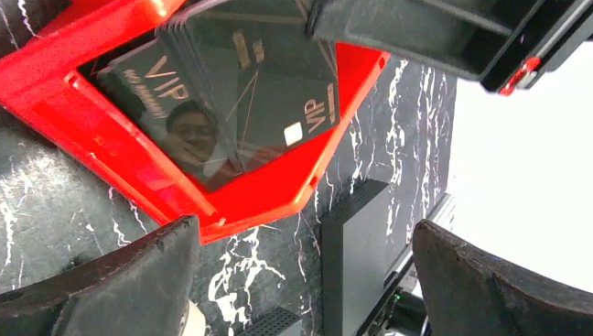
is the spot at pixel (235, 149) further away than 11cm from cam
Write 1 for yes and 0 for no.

1

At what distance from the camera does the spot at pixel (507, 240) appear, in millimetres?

754mm

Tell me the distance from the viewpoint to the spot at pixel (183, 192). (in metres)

0.179m

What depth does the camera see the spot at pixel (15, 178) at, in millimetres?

166mm

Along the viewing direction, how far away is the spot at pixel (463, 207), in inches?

30.6in

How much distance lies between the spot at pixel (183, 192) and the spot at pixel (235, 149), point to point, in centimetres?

3.0cm

